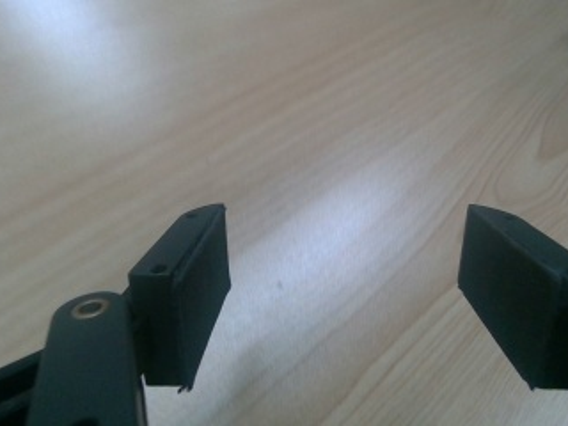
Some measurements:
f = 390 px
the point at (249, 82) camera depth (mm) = 218
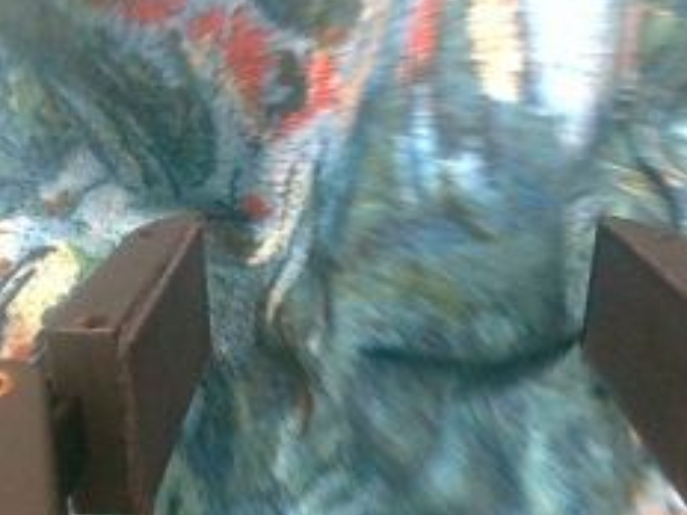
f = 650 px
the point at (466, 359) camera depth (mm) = 113
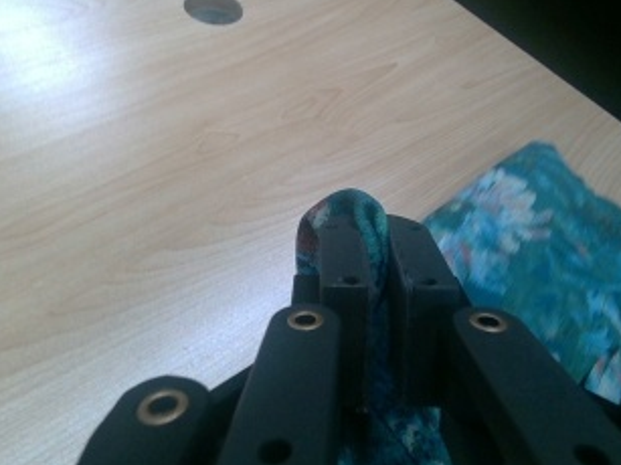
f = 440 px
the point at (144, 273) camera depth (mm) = 237
